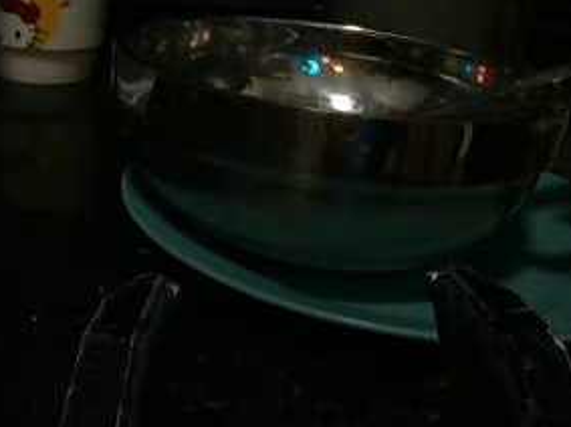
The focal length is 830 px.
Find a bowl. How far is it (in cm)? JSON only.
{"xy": [319, 144], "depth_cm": 25.4}
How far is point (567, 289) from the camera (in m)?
0.303
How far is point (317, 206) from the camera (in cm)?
26.6
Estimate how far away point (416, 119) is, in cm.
25.0
